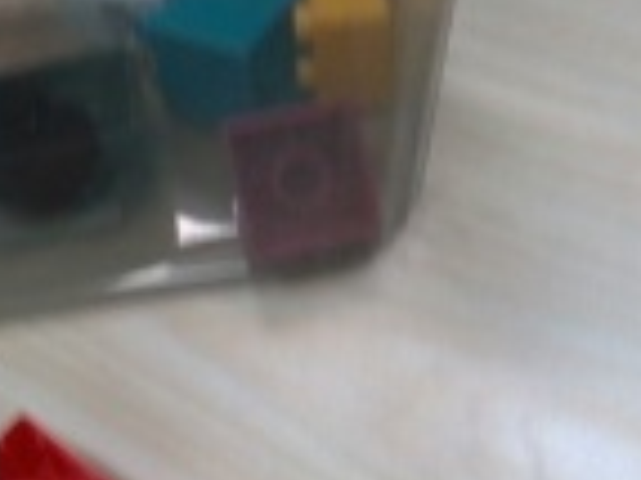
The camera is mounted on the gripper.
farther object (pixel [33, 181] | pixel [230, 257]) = pixel [230, 257]
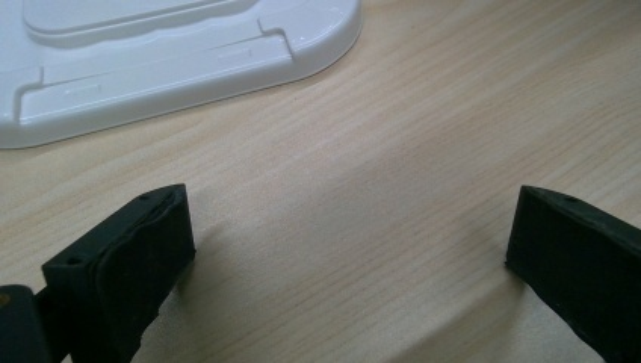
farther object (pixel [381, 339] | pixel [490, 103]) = pixel [490, 103]
